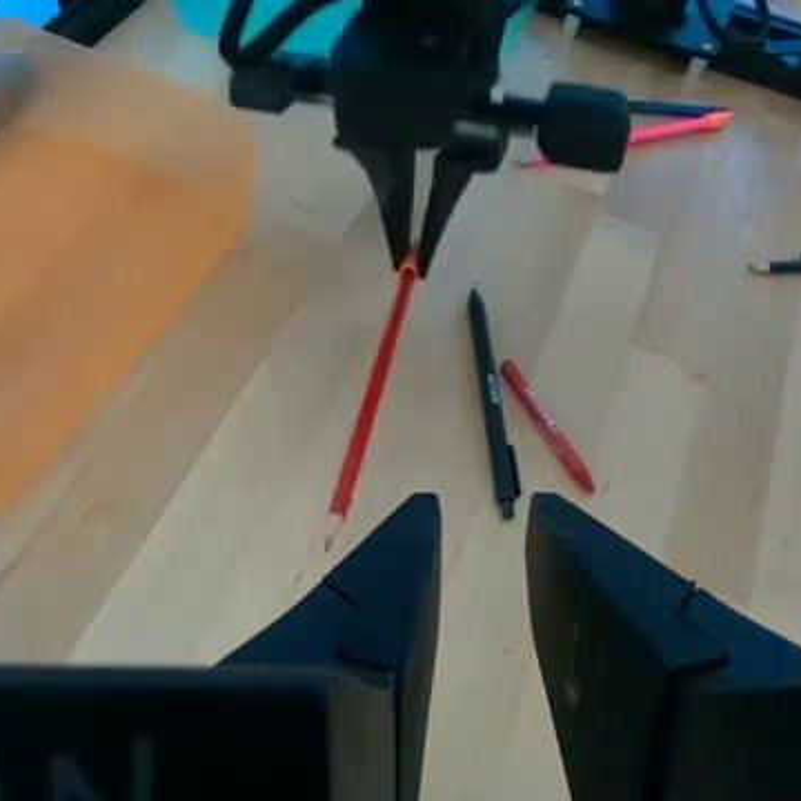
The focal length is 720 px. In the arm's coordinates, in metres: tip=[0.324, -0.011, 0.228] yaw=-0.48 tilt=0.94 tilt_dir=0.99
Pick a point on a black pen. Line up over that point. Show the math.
Black pen: pixel (499, 452)
Going straight down, the gripper lands at: (370, 757)
Offset right in the image ≈ 0.061 m
Offset up in the image ≈ 0.145 m
Image right, in the arm's axes = (cos(yaw), sin(yaw)) = (cos(-0.48), sin(-0.48)) = (0.887, -0.462)
Image up, in the arm's axes = (-sin(yaw), cos(yaw)) = (0.462, 0.887)
Move = offset right × image right + offset up × image up = 0.061 × (0.887, -0.462) + 0.145 × (0.462, 0.887) = (0.121, 0.100) m
Goal = tip + move = (0.324, -0.011) + (0.121, 0.100) = (0.445, 0.089) m
Distance to move = √(0.121² + 0.100²) = 0.157 m
Lined up to begin with (within 0.02 m)? 0.157 ≥ 0.02, so no
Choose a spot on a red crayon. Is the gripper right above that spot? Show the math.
Red crayon: pixel (559, 443)
Going straight down, the gripper lands at: (370, 757)
Offset right in the image ≈ 0.095 m
Offset up in the image ≈ 0.153 m
Image right, in the arm's axes = (cos(yaw), sin(yaw)) = (cos(-0.48), sin(-0.48)) = (0.887, -0.462)
Image up, in the arm's axes = (-sin(yaw), cos(yaw)) = (0.462, 0.887)
Move = offset right × image right + offset up × image up = 0.095 × (0.887, -0.462) + 0.153 × (0.462, 0.887) = (0.155, 0.092) m
Goal = tip + move = (0.324, -0.011) + (0.155, 0.092) = (0.479, 0.081) m
Distance to move = √(0.155² + 0.092²) = 0.180 m
Lined up (within 0.02 m)? 0.180 ≥ 0.02, so no
